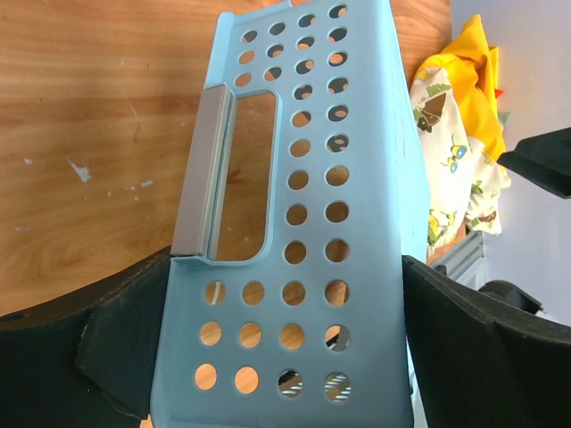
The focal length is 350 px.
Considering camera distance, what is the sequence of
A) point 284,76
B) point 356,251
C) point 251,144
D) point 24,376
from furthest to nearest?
point 251,144 → point 284,76 → point 356,251 → point 24,376

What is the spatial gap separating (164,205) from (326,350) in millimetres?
191

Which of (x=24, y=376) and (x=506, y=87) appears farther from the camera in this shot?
(x=506, y=87)

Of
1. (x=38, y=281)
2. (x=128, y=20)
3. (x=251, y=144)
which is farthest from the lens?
(x=251, y=144)

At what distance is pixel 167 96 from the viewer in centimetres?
25.8

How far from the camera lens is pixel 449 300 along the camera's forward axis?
0.098 metres

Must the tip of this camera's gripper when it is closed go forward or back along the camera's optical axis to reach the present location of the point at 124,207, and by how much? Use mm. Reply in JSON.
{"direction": "forward", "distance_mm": 91}

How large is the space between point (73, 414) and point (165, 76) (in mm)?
237

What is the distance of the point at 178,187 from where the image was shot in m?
0.268

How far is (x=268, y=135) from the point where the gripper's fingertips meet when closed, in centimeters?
20.2

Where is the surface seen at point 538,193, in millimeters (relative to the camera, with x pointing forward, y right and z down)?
(652, 469, -46)

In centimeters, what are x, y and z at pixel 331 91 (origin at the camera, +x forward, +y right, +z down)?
(15.3, 1.8, -5.5)

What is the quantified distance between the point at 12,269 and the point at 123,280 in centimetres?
14.6

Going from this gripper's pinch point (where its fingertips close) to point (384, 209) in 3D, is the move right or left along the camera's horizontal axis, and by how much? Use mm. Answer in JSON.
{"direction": "right", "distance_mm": 34}

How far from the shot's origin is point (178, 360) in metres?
0.119

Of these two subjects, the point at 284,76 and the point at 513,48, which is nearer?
the point at 284,76

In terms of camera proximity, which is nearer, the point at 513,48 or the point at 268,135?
the point at 268,135

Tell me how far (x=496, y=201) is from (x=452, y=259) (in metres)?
0.152

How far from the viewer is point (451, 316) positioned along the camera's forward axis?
0.097 meters

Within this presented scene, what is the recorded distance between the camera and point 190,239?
0.128 m

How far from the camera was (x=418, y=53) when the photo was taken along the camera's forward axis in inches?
20.57

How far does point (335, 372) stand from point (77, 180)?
20.1 centimetres

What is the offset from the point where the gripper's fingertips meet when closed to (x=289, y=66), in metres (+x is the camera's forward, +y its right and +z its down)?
(0.011, 0.000, -0.088)

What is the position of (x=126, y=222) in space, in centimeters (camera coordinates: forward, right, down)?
(24.2, -11.5, 0.4)

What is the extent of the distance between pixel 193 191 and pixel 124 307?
2.04 inches

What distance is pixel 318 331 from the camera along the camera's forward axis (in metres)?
0.112

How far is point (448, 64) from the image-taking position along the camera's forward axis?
20.57 inches
